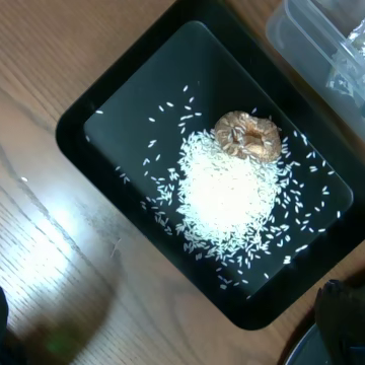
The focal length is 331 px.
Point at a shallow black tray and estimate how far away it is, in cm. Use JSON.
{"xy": [79, 132], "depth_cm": 32.0}
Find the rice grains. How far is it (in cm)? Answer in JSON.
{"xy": [226, 192], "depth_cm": 32.8}
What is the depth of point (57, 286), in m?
0.345
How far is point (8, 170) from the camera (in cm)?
32.9
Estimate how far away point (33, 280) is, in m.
0.344
